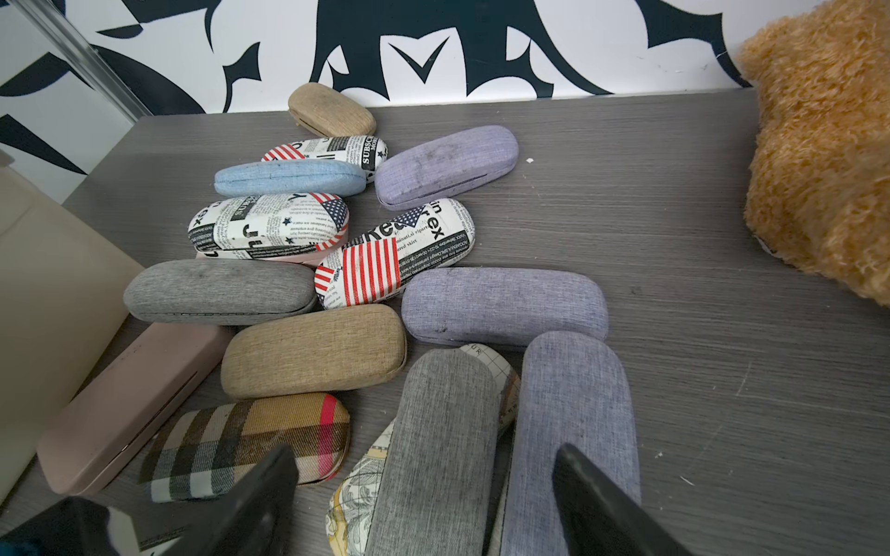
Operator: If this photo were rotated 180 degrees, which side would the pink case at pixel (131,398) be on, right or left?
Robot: right
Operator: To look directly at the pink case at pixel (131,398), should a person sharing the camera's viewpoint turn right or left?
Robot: left
